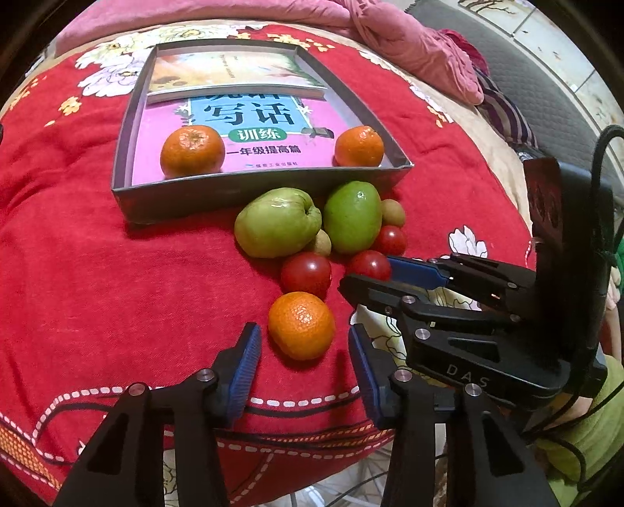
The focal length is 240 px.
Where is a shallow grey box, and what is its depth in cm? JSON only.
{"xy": [249, 194], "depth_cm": 14.2}
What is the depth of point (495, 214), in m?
0.278
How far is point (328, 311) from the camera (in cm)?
12.4
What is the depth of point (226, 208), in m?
0.146
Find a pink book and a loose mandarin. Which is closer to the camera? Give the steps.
Pink book: pixel (155, 129), depth: about 14.9 cm
Loose mandarin: pixel (301, 325), depth: about 11.5 cm
Depths: 11.5 < 14.9
Closer: loose mandarin
